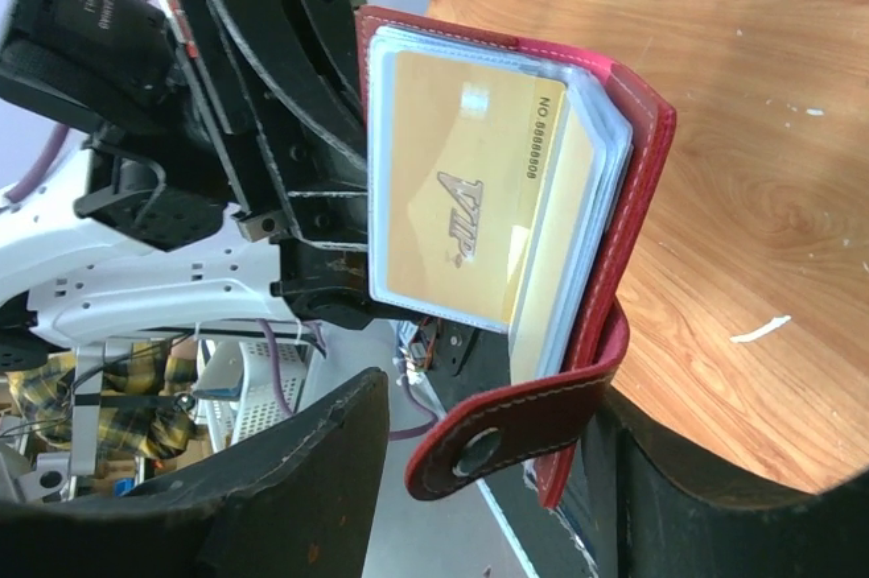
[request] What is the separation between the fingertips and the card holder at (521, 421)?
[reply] 41 mm
